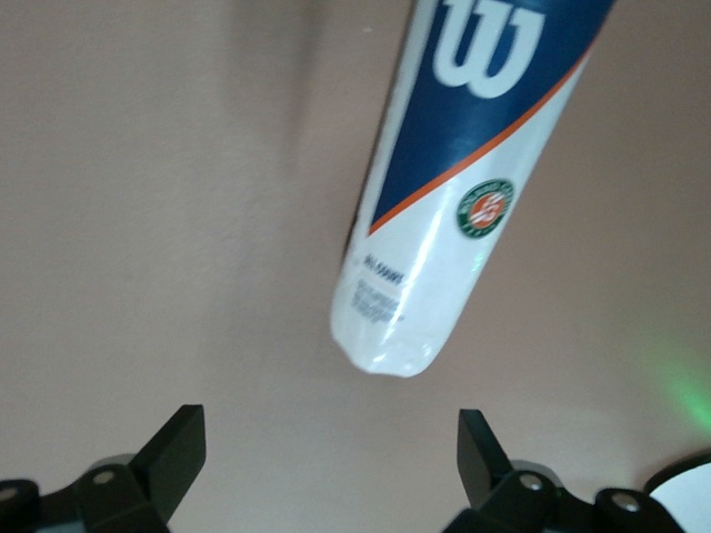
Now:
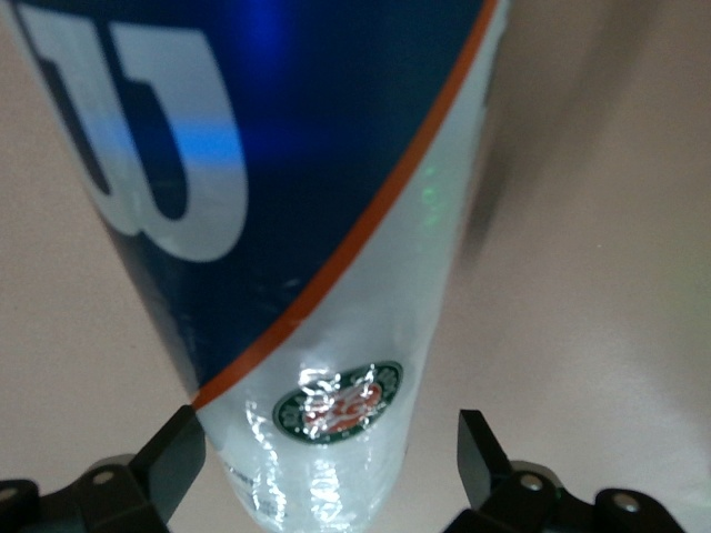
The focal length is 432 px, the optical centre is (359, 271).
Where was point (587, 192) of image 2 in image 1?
[585, 178]
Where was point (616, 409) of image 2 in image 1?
[574, 377]
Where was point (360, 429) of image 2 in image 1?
[482, 235]
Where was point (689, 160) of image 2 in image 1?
[639, 171]
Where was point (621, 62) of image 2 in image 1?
[612, 104]
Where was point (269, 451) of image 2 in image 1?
[433, 240]
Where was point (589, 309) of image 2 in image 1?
[572, 270]
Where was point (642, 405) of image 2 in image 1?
[593, 378]
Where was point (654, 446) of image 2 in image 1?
[595, 432]
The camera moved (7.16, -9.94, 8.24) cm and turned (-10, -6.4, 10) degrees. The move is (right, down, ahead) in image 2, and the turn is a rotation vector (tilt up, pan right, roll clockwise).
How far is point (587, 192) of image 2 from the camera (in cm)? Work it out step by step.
Same point in image 1: (585, 178)
Lens distortion: small
Without the rotation = (585, 178) rotated by (10, 6.4, -10) degrees = (638, 37)
Shift in y = 37 - 192 = -155 px
Pixels from centre = 37 - 271 = -234 px
Depth = (focal length * move down - pixels from centre * move ahead) / shift = (432 * (-9.94) - (-234) * 8.24) / (-155) = (-4294.08 - (-1928.16)) / (-155) = -2365.92 / (-155) = 15.3 cm
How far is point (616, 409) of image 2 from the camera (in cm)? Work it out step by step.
Same point in image 1: (574, 377)
Lens distortion: small
Without the rotation = (574, 377) rotated by (10, 6.4, -10) degrees = (642, 260)
Shift in y = 260 - 409 = -149 px
Pixels from centre = 260 - 271 = -11 px
Depth = (focal length * move down - pixels from centre * move ahead) / shift = (432 * (-9.94) - (-11) * 8.24) / (-149) = (-4294.08 - (-90.64)) / (-149) = -4203.44 / (-149) = 28.2 cm
